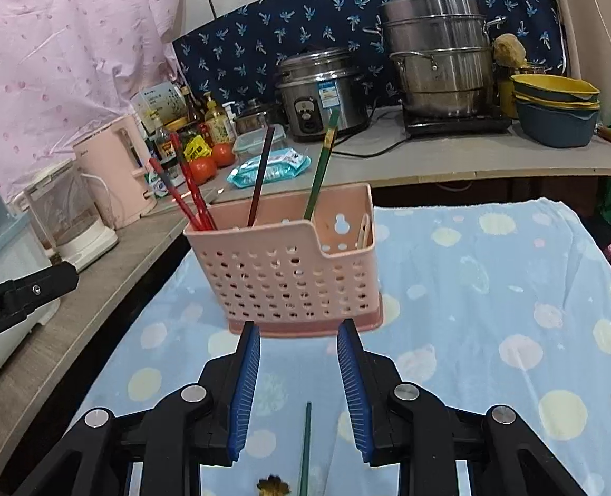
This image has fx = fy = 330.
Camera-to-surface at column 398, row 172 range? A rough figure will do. About 62 centimeters
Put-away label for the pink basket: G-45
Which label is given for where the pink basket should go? The pink basket should go to G-45.
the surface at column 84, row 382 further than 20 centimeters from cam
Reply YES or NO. YES
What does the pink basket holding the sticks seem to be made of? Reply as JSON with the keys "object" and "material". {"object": "pink basket", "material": "plastic"}
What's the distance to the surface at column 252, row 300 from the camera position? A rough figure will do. About 35 centimeters
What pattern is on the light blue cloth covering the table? It has a pattern of pale spots in different sizes.
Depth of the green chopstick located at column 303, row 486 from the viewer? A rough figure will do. About 22 centimeters
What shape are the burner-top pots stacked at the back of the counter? They are round and cylindrical.
